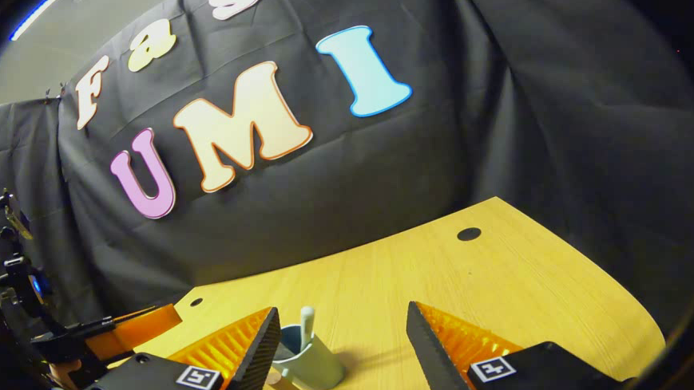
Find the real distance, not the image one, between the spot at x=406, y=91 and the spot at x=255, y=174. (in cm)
49
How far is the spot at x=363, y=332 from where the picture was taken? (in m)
0.36
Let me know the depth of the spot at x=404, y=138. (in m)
0.65
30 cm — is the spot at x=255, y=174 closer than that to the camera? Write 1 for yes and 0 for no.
0
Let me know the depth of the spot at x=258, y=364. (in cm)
9
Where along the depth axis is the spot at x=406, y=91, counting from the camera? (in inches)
25
